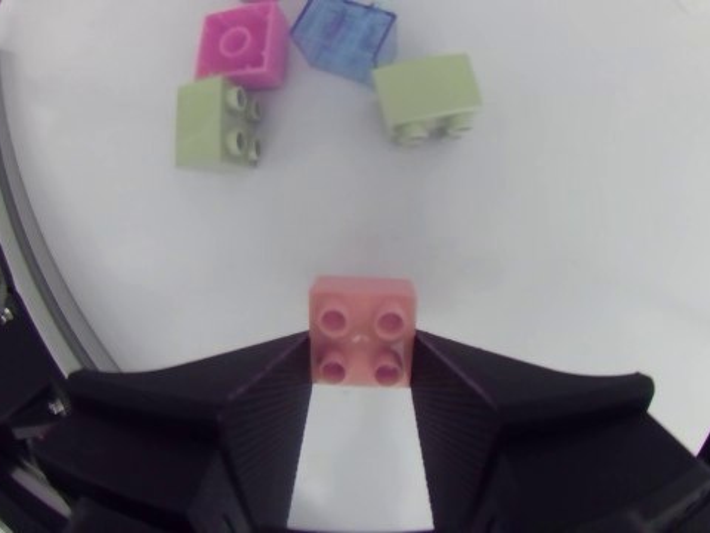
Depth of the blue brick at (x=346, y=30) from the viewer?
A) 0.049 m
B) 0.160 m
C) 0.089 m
C)
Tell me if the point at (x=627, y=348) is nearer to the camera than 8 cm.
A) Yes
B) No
B)
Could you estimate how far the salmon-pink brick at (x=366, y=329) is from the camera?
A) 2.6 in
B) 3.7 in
B)
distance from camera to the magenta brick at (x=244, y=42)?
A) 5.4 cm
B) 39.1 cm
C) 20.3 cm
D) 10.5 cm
D)
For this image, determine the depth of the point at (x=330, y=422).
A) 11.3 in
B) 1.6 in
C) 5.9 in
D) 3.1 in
C)
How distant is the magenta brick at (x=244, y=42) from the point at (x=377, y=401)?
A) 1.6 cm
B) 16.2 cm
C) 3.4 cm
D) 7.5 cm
B)
